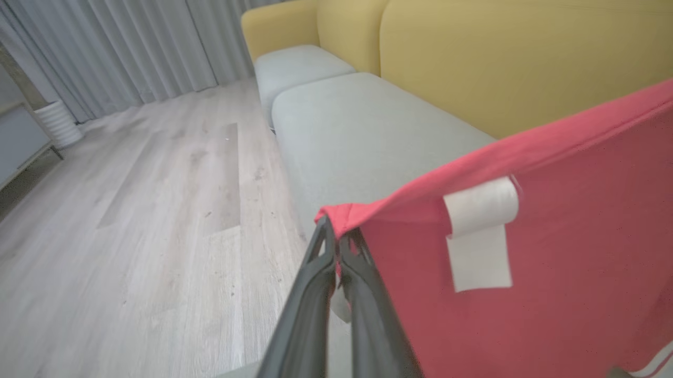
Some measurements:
How far are the long cushion at x=368, y=137 and the spot at x=78, y=67 from each other in centimetres? Format: JSON

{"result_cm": 354.6}

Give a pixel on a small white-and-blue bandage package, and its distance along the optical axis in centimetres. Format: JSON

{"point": null, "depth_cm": null}

Can you see the short cushion? Format: JSON

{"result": true}

